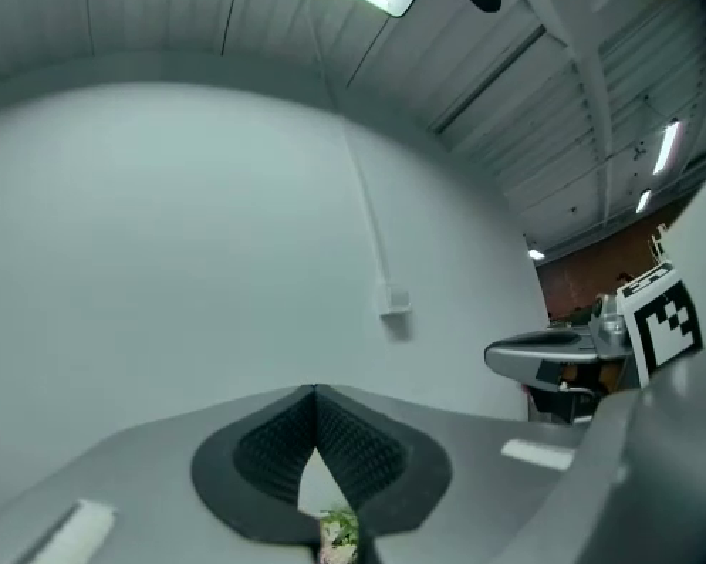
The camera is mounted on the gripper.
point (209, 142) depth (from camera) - 474 mm
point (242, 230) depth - 455 mm
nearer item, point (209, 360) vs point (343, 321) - point (209, 360)
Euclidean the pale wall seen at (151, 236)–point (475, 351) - 1094 mm
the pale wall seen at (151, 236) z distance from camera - 337 mm
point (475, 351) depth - 795 mm
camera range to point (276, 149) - 588 mm
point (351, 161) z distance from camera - 755 mm
